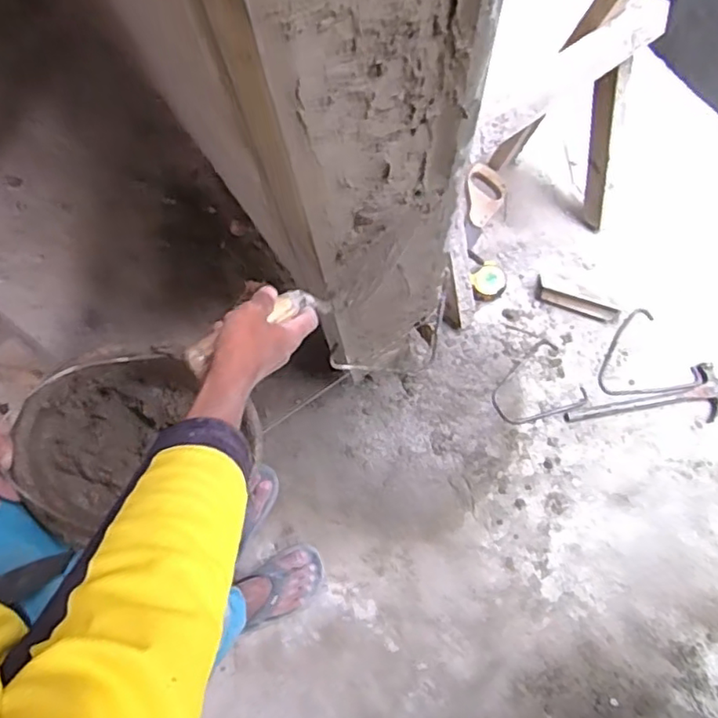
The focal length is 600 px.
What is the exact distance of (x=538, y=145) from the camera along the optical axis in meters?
1.371

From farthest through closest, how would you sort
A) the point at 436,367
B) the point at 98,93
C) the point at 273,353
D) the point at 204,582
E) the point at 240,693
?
the point at 98,93
the point at 436,367
the point at 240,693
the point at 273,353
the point at 204,582

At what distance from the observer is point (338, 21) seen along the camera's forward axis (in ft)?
1.213

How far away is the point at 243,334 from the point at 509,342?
2.905 ft

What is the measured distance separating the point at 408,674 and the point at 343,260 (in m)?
0.862

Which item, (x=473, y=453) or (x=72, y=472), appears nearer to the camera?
(x=72, y=472)

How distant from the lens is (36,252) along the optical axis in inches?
55.83

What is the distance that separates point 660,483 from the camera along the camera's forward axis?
1.205 m

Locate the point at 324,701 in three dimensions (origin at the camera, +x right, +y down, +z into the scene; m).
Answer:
(-0.064, 0.639, 1.126)

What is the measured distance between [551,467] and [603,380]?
0.720 feet

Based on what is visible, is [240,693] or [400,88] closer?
[400,88]

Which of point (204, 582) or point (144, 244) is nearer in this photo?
point (204, 582)

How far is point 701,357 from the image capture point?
127.6cm

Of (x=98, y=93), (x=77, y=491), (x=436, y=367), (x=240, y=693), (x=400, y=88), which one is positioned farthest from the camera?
(x=98, y=93)

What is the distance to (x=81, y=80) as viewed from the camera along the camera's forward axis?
1431mm

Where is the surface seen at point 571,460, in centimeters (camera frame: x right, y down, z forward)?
(43.2, 20.7, 122.8)

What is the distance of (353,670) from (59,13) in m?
1.558

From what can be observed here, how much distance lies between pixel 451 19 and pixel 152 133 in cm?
116.5

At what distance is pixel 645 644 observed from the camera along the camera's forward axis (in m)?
1.121

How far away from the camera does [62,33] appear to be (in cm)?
140.7

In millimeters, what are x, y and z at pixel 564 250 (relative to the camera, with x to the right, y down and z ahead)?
(460, -243, 1349)

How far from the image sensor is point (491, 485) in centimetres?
122.4

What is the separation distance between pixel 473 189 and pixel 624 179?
0.331 meters
